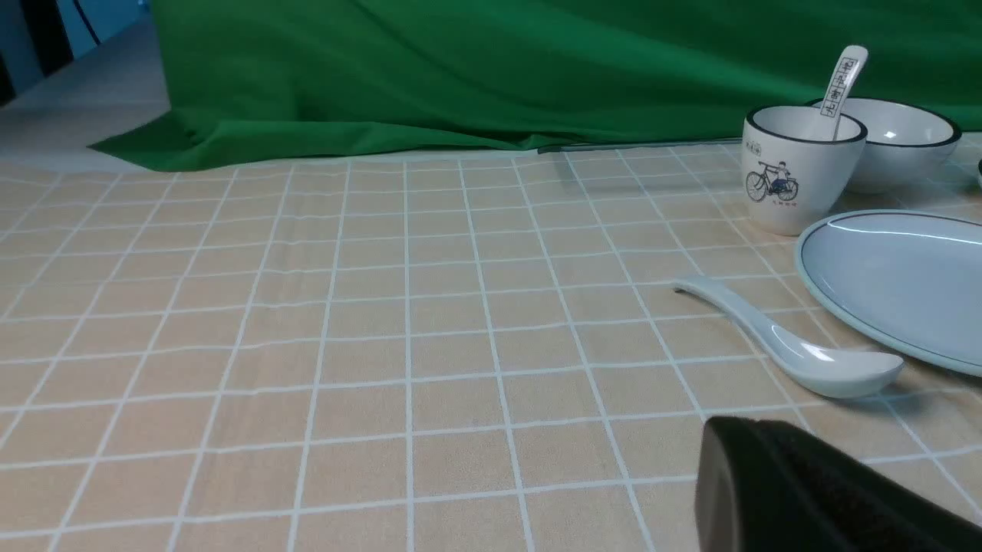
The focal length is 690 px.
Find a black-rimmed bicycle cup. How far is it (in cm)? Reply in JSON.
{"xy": [797, 180], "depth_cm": 45.4}
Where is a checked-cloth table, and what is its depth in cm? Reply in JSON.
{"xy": [306, 345], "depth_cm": 38.5}
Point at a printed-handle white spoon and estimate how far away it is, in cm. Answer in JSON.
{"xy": [843, 76], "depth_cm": 47.7}
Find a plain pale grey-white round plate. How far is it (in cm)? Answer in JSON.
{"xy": [898, 284], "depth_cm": 42.8}
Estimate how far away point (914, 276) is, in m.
0.435
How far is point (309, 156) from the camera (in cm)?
61.2
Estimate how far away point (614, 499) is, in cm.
29.4
